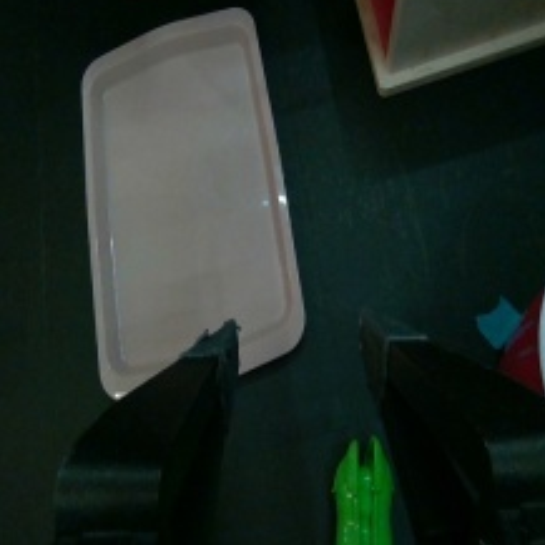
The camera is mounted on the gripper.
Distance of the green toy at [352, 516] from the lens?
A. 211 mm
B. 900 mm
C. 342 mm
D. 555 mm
A.

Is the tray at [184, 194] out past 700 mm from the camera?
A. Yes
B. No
B.

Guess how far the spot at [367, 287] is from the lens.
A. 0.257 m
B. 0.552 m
A.

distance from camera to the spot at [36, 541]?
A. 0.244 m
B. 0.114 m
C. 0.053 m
A.

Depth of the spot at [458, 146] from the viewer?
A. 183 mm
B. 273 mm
B.

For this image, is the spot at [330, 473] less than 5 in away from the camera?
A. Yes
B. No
B.

